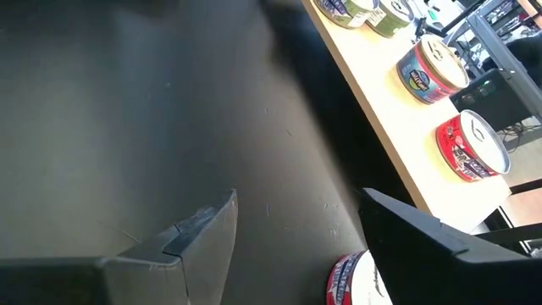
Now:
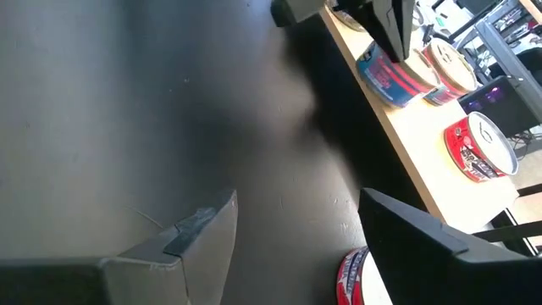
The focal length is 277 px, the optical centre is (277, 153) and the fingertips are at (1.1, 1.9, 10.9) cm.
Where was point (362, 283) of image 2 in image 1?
[351, 293]
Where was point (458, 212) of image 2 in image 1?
[451, 213]
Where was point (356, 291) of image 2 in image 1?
[346, 302]
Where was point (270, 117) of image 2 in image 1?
[257, 120]
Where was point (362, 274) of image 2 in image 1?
[351, 283]
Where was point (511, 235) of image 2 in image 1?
[506, 239]
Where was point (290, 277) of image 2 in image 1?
[278, 288]
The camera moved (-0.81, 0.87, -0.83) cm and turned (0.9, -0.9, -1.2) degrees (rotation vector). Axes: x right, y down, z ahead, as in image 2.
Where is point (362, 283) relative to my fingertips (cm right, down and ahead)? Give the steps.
Same point in image 1: (351, 293)
Lens distortion: small
Corrected for the turn = (351, 293) rotated by (-0.9, 0.9, 1.2) degrees = (353, 301)
Shift in y = 301 - 283 = 18 px
Pixels from centre = 301 - 153 = 148 px
Depth = (focal length * move down - pixels from centre * move ahead) / shift = (277 * 0.87 - 148 * (-0.83)) / 18 = (240.99 - (-122.84)) / 18 = 363.83 / 18 = 20.2 cm
Right of the camera ≈ 6.3 cm
Down from the camera ≈ 9.6 cm
From the fingertips = (right, down, depth) - fingertips = (6.3, 9.6, 20.2) - (1.1, 1.9, 10.9) = (5.2, 7.7, 9.3) cm
Would closing now pinch that exact spot? no
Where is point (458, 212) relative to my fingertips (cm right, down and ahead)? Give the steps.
Same point in image 1: (451, 213)
Lens distortion: small
Corrected for the turn = (451, 213) rotated by (-0.9, 0.9, 1.2) degrees = (456, 222)
Shift in y = 222 - 212 = 10 px
Pixels from centre = 222 - 153 = 69 px
Depth = (focal length * move down - pixels from centre * move ahead) / shift = (277 * 0.87 - 69 * (-0.83)) / 10 = (240.99 - (-57.27)) / 10 = 298.26 / 10 = 29.8 cm
Right of the camera ≈ 19.8 cm
Down from the camera ≈ 6.4 cm
From the fingertips = (right, down, depth) - fingertips = (19.8, 6.4, 29.8) - (1.1, 1.9, 10.9) = (18.7, 4.5, 18.9) cm
Would closing now pinch that exact spot? no
